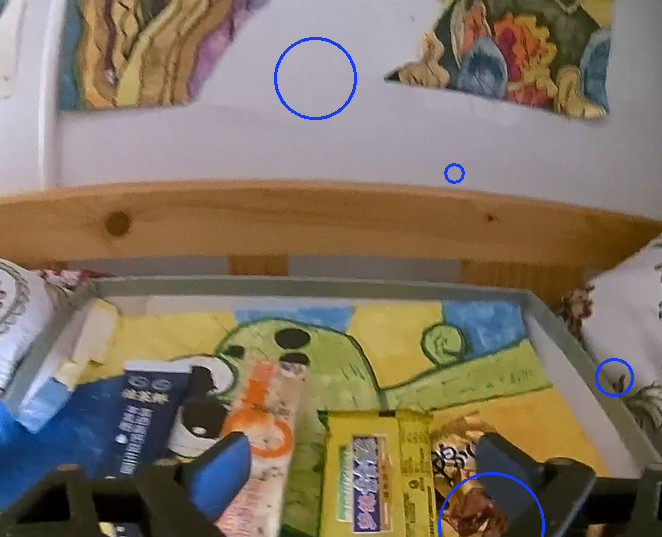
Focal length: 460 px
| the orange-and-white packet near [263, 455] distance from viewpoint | 18.7 centimeters. |
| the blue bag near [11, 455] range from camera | 17.7 centimeters. |
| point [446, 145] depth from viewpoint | 39.0 centimeters. |
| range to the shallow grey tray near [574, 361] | 26.9 centimeters. |
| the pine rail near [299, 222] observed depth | 32.7 centimeters. |
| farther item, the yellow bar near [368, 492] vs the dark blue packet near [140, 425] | The dark blue packet. |
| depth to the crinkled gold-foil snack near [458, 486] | 19.2 centimeters. |
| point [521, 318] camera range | 33.1 centimeters. |
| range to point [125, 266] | 31.8 centimeters. |
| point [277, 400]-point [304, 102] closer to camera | Point [277, 400]. |
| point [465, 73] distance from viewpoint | 37.3 centimeters. |
